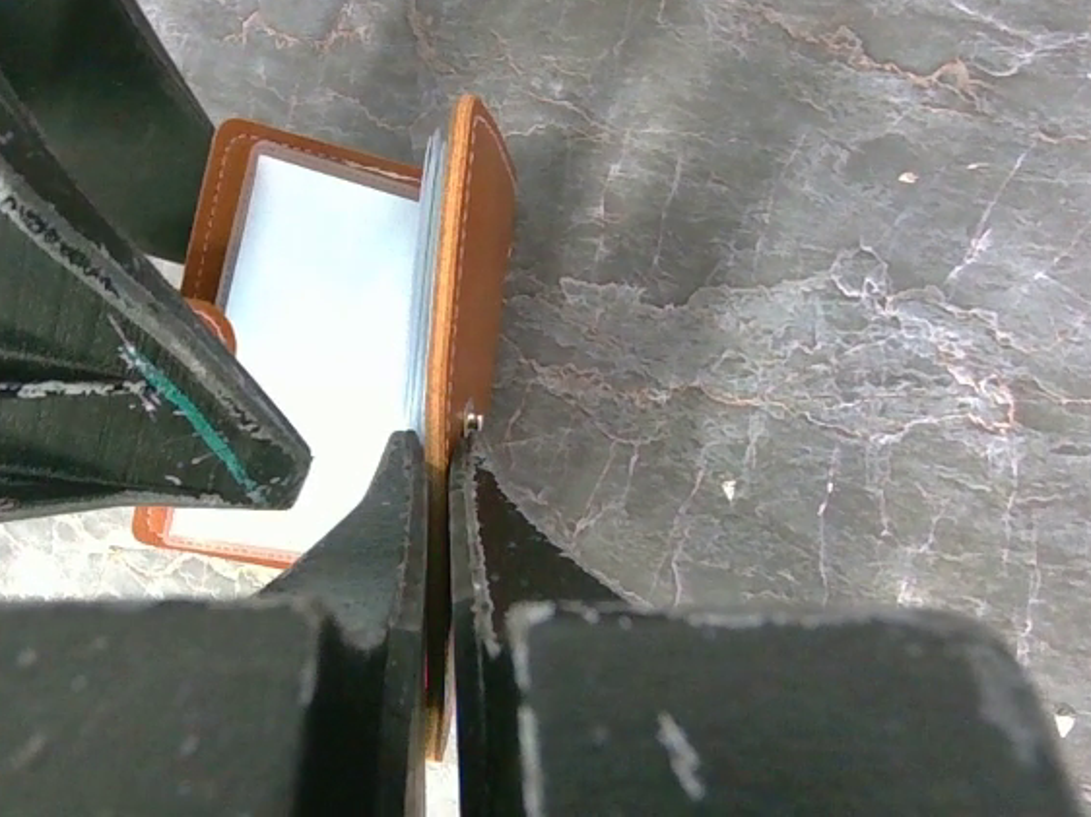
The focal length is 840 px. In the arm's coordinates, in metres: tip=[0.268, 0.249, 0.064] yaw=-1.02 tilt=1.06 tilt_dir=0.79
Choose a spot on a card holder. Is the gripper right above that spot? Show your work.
Card holder: pixel (350, 245)
Going straight down, the gripper lands at: (537, 451)
Offset right in the image ≈ -0.032 m
Offset up in the image ≈ 0.045 m
Image right, in the arm's axes = (cos(yaw), sin(yaw)) = (cos(-1.02), sin(-1.02)) = (0.523, -0.852)
Image up, in the arm's axes = (-sin(yaw), cos(yaw)) = (0.852, 0.523)
Move = offset right * image right + offset up * image up = -0.032 * (0.523, -0.852) + 0.045 * (0.852, 0.523) = (0.022, 0.051) m
Goal = tip + move = (0.268, 0.249) + (0.022, 0.051) = (0.290, 0.300) m
Length of the move = sqrt(0.022^2 + 0.051^2) = 0.056 m
Lined up (within 0.02 m)? 0.056 >= 0.02, so no
